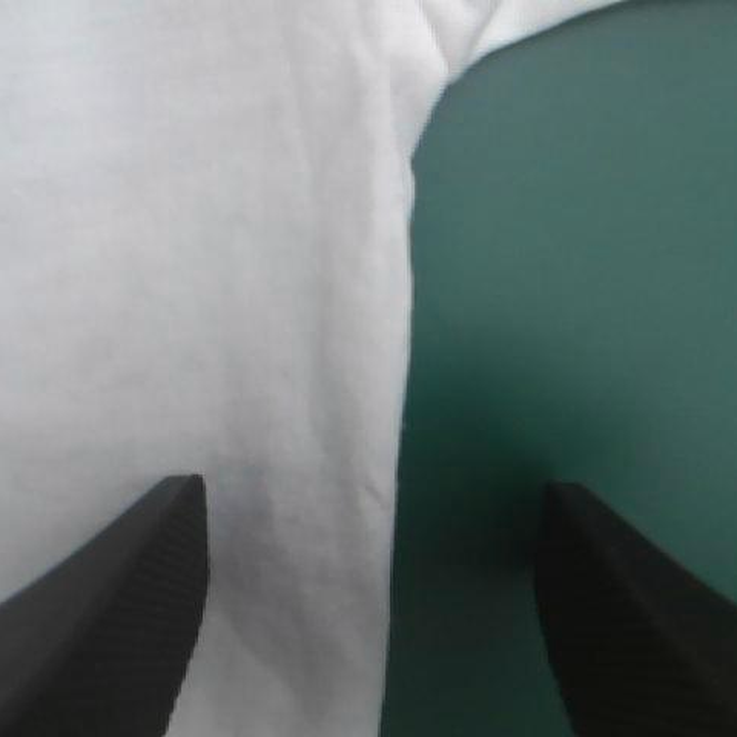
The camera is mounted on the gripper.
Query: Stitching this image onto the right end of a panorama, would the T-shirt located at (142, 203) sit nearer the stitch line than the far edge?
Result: yes
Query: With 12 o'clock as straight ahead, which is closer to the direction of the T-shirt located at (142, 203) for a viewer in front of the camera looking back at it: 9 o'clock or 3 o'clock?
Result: 3 o'clock
